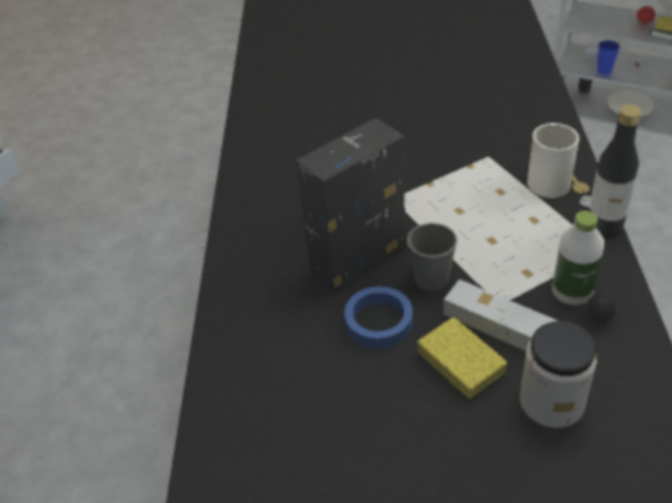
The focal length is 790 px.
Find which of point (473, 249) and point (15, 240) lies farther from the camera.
Point (15, 240)
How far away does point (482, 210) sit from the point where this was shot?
4.4 ft
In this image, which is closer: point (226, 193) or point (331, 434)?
Point (331, 434)
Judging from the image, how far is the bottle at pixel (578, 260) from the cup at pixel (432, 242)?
0.7 ft
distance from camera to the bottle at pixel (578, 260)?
3.7 ft
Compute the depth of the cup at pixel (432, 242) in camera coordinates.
4.0 ft
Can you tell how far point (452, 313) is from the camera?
3.8 ft
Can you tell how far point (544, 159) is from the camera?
4.3 ft
